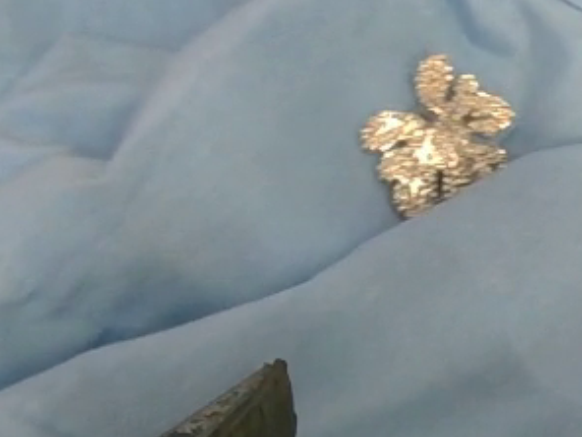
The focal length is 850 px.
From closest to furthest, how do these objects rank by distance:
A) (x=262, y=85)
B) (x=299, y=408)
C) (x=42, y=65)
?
(x=299, y=408)
(x=262, y=85)
(x=42, y=65)

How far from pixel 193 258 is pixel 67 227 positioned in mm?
26

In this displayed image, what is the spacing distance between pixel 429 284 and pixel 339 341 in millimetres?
23

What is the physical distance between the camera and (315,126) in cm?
20.2

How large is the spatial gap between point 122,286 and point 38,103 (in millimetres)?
47

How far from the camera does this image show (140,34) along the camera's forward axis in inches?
9.23

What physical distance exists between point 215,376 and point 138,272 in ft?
0.097

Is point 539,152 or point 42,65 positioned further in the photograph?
point 42,65

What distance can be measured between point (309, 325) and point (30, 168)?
0.069m

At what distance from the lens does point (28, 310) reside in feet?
0.623

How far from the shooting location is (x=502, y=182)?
19.5 centimetres

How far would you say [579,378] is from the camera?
0.576 feet

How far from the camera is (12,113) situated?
20.9 cm

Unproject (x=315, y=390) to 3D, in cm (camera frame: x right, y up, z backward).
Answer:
(0.6, -3.6, -17.8)

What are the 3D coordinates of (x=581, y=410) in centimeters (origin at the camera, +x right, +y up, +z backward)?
(6.2, -4.1, -17.3)

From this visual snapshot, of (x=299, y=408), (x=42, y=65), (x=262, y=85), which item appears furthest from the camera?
(x=42, y=65)

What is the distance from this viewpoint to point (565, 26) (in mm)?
203

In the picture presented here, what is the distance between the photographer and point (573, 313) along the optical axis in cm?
18.1

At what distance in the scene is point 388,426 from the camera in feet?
0.580

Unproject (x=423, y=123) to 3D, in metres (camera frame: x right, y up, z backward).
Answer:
(0.032, 0.023, -0.205)

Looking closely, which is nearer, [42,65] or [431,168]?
[431,168]

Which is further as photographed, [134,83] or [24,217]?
[134,83]

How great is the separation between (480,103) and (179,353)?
9.1 centimetres
